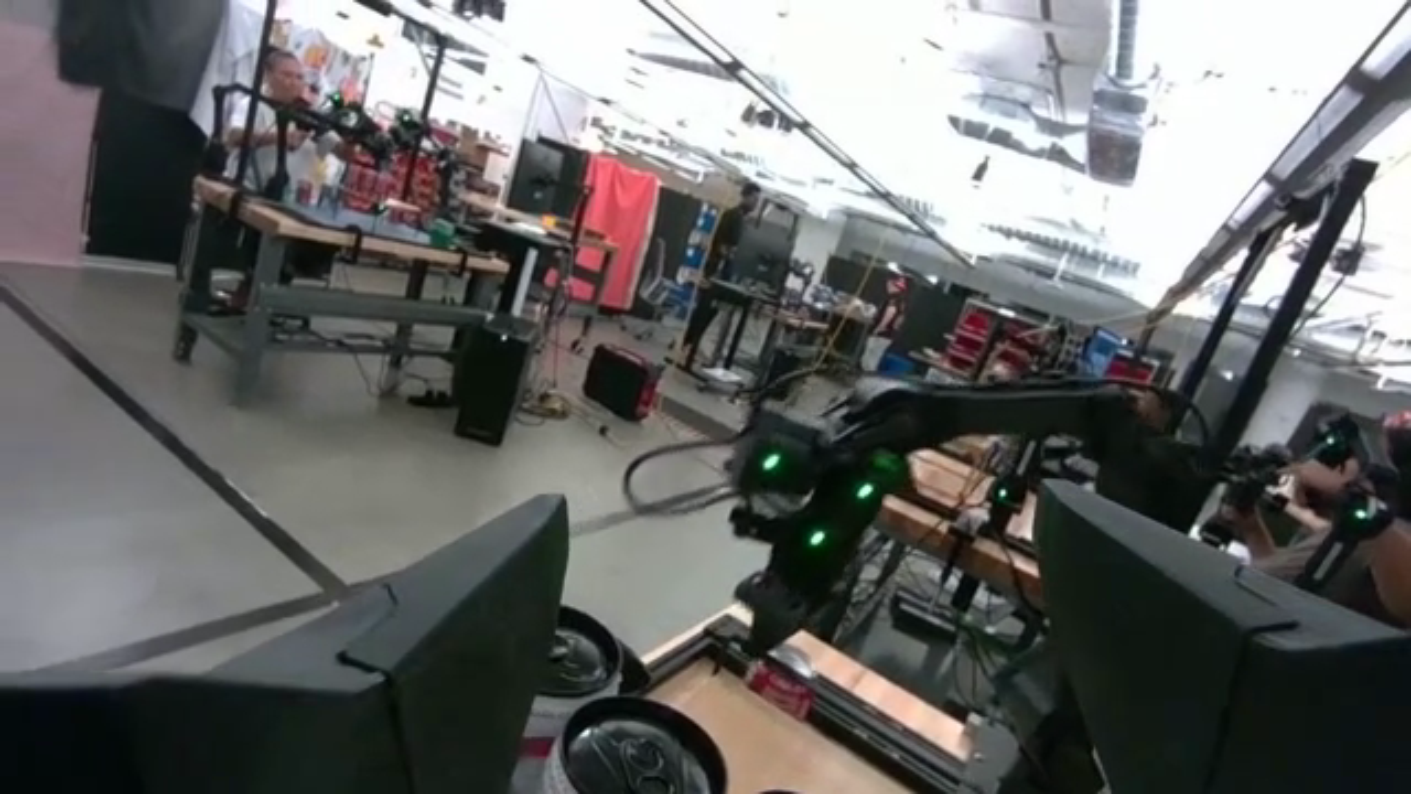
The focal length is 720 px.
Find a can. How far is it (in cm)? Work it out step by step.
Location: (633, 748)
Opposite edges: (556, 745), (715, 745)
Apparent size = 715 - 556 = 159 px
Real size ≈ 5.2 cm
Distance from the camera = focal length × real size / apparent size = 720 × 5.2 / 159 = 23.5 cm
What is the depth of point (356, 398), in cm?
359.3
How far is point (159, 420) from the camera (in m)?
2.73
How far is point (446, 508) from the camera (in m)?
2.80
